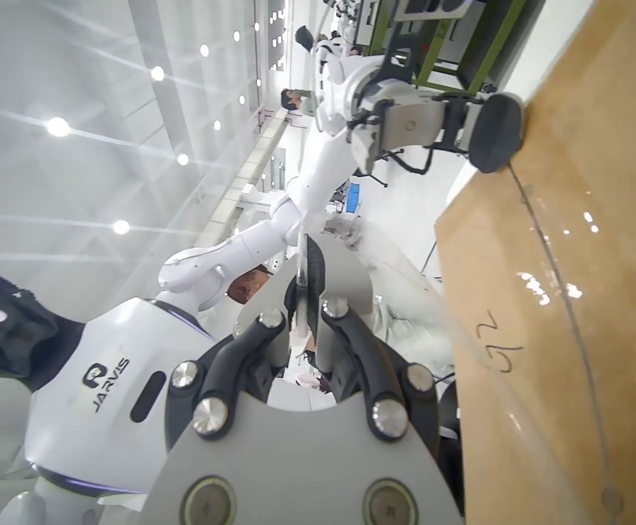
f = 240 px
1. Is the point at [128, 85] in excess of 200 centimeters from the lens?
Yes.
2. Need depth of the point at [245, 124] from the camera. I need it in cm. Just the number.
600.3
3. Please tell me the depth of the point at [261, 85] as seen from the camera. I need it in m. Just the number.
5.889
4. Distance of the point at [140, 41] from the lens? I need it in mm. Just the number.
3157
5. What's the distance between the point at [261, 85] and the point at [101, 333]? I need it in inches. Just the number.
280.6
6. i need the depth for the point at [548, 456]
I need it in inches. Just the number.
4.1
